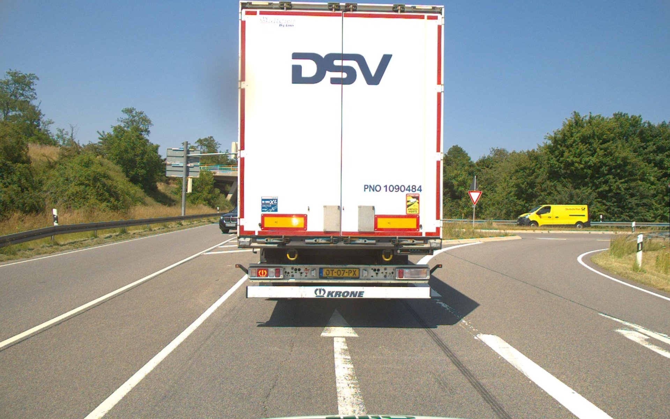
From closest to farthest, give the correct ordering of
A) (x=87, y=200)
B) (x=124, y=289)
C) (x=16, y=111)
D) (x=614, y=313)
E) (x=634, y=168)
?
1. (x=614, y=313)
2. (x=124, y=289)
3. (x=87, y=200)
4. (x=634, y=168)
5. (x=16, y=111)

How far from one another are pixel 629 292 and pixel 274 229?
8088 mm

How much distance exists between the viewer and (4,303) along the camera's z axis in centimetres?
884

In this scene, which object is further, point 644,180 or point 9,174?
point 644,180

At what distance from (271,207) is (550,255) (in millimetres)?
15732

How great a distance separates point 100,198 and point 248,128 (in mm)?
30347

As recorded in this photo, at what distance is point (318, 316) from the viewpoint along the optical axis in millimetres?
7648

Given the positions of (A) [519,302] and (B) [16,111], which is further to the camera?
(B) [16,111]

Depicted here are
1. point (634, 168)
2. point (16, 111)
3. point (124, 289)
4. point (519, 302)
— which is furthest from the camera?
point (16, 111)

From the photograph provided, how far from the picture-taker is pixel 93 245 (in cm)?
2094

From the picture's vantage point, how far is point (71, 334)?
677cm

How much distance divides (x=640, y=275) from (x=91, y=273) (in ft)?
43.8

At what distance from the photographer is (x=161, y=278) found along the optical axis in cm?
1192

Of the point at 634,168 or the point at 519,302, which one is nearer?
the point at 519,302

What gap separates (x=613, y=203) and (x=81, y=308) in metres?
51.3

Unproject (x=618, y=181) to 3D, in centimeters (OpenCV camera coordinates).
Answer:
(2470, -213, 5011)

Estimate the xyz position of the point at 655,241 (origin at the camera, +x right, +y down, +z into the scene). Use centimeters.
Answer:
(1491, 157, 2664)

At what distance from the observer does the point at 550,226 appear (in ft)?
129

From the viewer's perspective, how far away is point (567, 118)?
53.1 m

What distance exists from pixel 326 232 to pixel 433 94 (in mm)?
2285

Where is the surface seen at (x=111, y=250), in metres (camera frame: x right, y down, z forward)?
(-7.69, 1.42, 18.88)

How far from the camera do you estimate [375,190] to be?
728 centimetres

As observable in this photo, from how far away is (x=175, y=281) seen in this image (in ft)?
37.3
